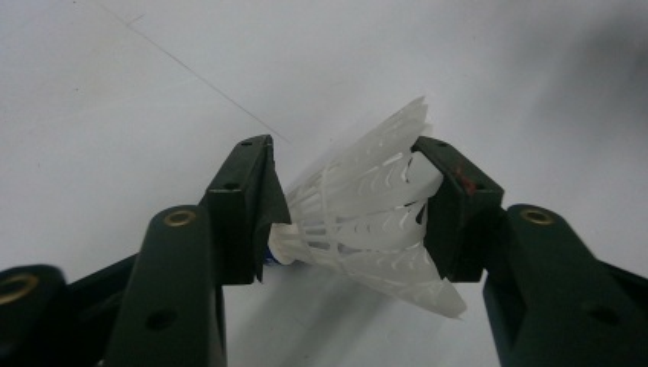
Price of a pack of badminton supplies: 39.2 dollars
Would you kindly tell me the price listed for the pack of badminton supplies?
The listed price is 39.2 dollars.
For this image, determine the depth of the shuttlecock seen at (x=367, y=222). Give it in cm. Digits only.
9.3
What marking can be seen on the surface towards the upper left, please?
A thin, dark straight line
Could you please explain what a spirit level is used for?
A spirit level is used to check whether a surface is perfectly horizontal or vertical.
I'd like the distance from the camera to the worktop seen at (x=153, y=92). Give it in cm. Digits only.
15.2
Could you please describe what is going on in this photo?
A shuttlecock is lying between the two jaws of a gripper. Beneath it is a plain, pale surface with soft shadows and a few thin lines.
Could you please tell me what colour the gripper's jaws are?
Very dark, almost black
